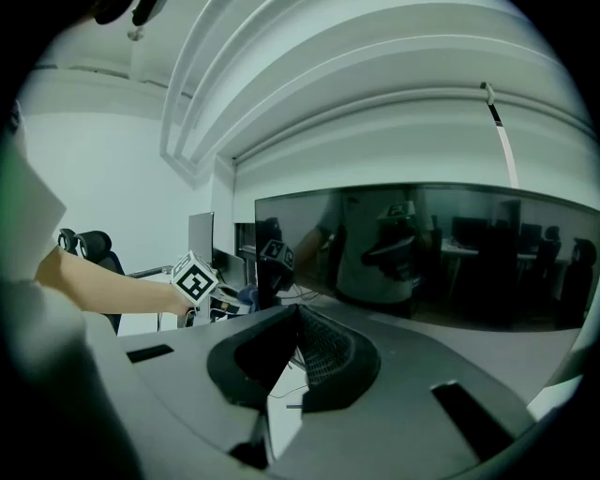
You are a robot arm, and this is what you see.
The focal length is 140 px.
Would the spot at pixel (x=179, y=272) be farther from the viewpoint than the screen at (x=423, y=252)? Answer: yes
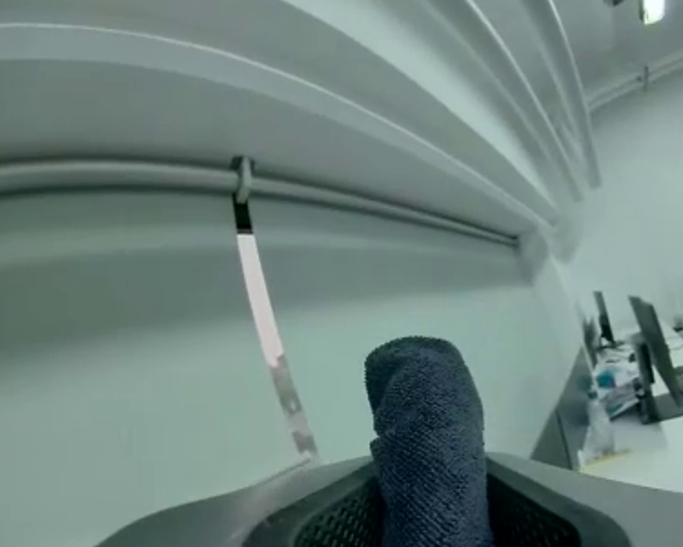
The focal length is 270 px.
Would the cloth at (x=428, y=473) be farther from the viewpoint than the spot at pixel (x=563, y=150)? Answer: no
